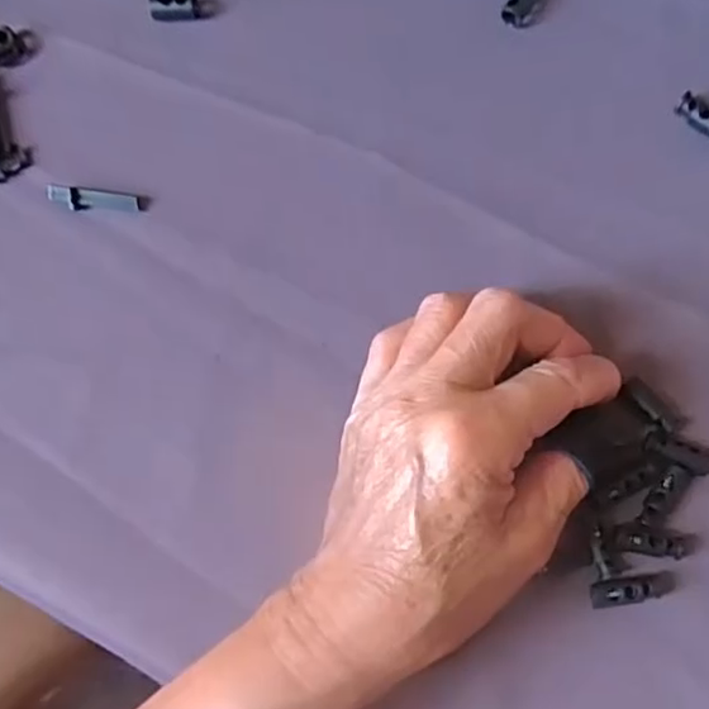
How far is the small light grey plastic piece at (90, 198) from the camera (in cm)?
29.7
